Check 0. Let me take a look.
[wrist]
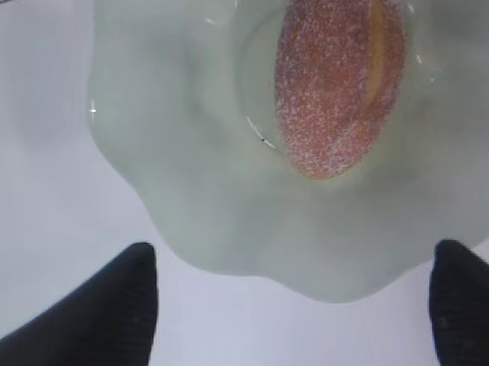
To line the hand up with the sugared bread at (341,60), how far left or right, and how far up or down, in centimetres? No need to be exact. right by 2 / up by 3
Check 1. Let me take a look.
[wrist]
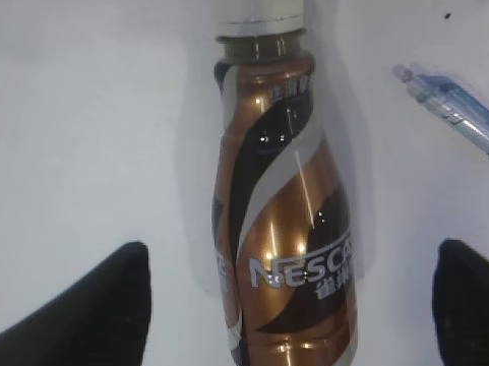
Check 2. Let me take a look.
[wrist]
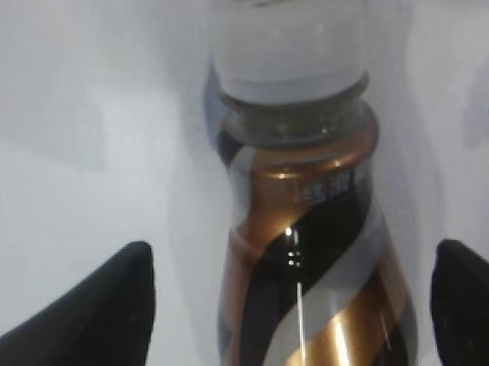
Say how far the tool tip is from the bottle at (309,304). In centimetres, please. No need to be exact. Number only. 1
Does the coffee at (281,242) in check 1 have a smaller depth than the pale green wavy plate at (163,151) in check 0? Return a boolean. True
